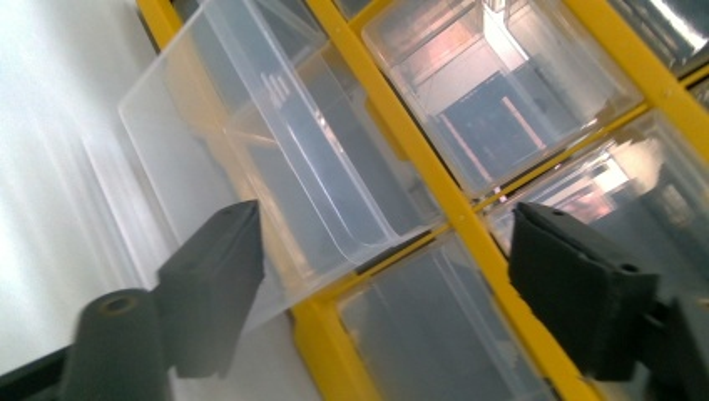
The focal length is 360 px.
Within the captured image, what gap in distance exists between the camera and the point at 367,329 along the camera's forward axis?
200 mm

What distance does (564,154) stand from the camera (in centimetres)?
16.5

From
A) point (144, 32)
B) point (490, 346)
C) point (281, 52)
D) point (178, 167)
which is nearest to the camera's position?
point (281, 52)

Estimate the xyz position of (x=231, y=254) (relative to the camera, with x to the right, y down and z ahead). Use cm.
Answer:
(-2.4, 1.1, 7.2)

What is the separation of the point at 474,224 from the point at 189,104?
134 mm

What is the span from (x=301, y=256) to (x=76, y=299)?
0.267ft

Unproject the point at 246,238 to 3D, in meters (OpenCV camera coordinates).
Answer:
(-0.024, 0.008, 0.082)

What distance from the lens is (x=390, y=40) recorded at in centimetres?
19.7

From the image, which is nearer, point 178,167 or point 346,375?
point 178,167

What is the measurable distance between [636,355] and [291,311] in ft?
0.56

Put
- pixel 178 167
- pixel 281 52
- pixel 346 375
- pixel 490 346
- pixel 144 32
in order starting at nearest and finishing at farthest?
1. pixel 281 52
2. pixel 178 167
3. pixel 490 346
4. pixel 346 375
5. pixel 144 32

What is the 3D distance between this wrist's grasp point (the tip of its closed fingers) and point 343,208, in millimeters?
15

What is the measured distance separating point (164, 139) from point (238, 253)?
9.4 centimetres

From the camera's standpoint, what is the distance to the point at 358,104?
196mm

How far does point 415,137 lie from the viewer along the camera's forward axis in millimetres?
183

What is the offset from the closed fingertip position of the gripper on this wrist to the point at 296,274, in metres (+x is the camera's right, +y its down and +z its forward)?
(-0.028, 0.016, 0.008)

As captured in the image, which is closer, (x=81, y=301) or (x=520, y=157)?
(x=81, y=301)

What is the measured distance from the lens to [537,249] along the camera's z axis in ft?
0.30

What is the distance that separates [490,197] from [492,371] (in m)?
0.09

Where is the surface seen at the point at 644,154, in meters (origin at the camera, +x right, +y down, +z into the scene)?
(0.123, -0.020, 0.152)

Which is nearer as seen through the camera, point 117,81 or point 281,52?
point 281,52

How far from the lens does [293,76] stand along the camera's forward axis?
0.373 feet

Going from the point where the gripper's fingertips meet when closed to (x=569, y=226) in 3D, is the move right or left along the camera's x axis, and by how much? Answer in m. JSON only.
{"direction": "right", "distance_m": 0.044}

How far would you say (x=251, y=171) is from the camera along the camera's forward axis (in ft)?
0.42

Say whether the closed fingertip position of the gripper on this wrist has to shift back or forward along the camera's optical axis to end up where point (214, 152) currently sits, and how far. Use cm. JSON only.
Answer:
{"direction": "forward", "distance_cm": 2.3}

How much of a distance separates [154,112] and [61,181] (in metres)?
0.05

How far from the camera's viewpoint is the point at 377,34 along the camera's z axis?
19.9 cm
